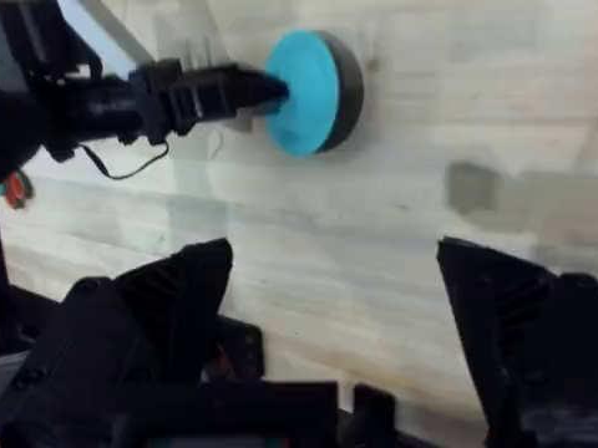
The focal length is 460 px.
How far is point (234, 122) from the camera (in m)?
0.50
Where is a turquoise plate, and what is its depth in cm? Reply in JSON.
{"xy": [299, 91], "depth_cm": 42.8}
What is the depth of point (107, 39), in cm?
38.3
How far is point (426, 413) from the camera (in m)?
0.45
